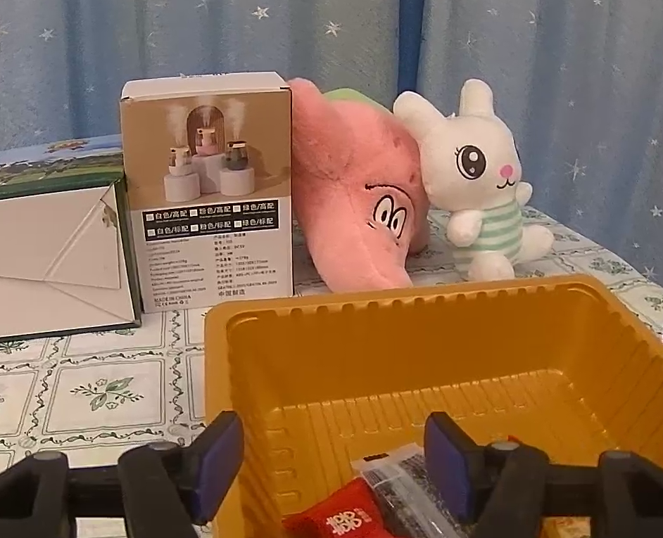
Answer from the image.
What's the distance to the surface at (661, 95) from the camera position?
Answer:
67.2 cm
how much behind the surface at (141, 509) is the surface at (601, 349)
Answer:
24.7 cm
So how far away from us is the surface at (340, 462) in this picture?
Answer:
28.4 cm
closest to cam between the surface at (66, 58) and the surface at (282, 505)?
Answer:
The surface at (282, 505)
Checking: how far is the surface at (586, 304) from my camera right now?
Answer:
33.8 cm
